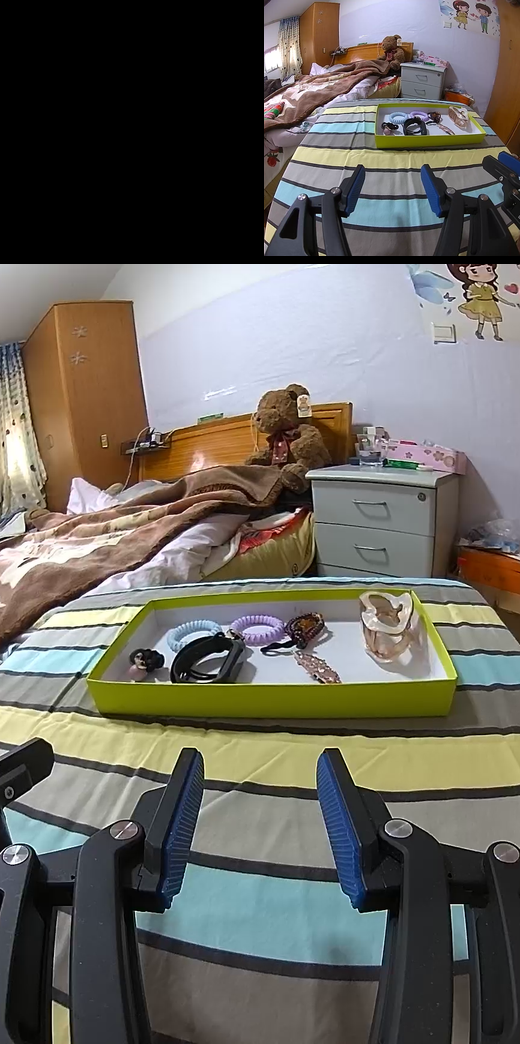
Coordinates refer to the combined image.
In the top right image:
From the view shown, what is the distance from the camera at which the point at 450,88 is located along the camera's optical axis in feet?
4.11

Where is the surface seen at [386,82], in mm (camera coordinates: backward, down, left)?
(-1049, -411, 49)

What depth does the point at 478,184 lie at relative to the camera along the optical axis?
0.17 meters

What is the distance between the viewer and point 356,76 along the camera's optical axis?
88.6 centimetres

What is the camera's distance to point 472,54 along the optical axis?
977 mm

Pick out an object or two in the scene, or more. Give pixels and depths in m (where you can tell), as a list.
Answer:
- brown clip [435, 115]: 0.342 m
- blue coil hair tie [398, 117]
- white nightstand [422, 80]: 1.013 m
- purple coil tie [419, 115]
- pink bead [387, 132]: 0.273 m
- brown blanket [305, 94]: 0.654 m

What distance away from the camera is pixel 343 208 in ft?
0.20

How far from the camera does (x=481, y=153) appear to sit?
231 millimetres

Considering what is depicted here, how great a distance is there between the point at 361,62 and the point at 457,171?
4.234 ft

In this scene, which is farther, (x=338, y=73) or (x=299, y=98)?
(x=338, y=73)

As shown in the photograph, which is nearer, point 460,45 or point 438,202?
point 438,202

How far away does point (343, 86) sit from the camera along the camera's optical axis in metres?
0.84

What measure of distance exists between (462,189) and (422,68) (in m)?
1.01

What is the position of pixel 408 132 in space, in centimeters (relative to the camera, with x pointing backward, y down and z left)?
(-27.2, 0.9, -3.7)

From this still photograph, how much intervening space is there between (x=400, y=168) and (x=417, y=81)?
3.267 feet

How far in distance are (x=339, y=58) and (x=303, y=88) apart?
1.13 meters

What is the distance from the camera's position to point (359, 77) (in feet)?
2.74

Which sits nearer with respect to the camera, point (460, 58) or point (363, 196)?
point (363, 196)
